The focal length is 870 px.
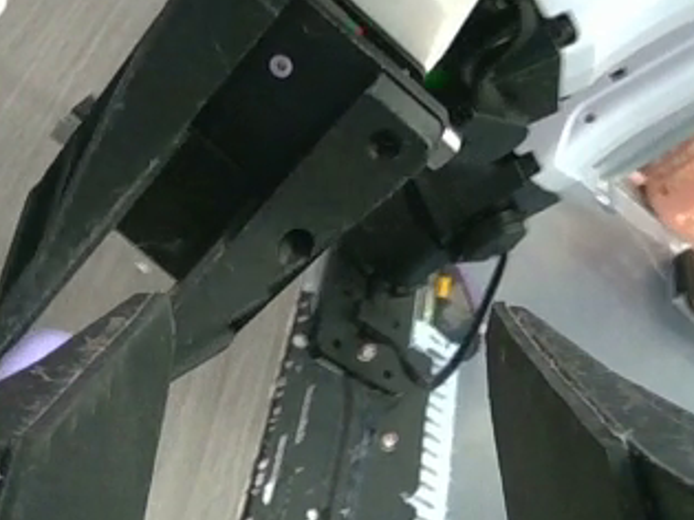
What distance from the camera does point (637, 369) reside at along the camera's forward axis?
0.754 meters

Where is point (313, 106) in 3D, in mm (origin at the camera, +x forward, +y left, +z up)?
(214, 8, 38)

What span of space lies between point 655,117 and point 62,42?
1.121ft

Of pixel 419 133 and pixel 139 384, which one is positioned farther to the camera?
pixel 419 133

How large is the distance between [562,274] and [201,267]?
0.586 metres

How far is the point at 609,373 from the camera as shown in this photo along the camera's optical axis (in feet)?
0.356

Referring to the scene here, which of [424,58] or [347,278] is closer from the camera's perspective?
[424,58]

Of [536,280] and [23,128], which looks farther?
[536,280]

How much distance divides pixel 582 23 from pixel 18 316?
0.236 meters

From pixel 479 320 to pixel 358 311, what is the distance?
0.124m

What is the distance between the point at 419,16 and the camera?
0.685 ft

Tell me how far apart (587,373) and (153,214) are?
167mm

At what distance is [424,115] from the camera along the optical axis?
204mm

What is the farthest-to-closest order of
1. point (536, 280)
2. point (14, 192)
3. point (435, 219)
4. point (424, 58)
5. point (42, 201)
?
point (536, 280)
point (435, 219)
point (14, 192)
point (42, 201)
point (424, 58)

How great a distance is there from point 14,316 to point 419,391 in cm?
39.5

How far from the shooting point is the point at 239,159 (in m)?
0.230

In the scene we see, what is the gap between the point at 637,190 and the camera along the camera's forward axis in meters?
0.926

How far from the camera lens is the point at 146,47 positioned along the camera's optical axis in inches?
7.74

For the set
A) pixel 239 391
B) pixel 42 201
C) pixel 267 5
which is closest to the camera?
pixel 267 5

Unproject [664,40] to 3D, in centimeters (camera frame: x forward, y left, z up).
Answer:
(41.4, -15.4, 10.7)

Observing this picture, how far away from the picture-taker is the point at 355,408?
52.0cm

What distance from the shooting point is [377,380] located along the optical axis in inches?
20.96

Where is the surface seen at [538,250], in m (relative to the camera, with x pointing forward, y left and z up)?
(0.739, -0.163, 0.009)
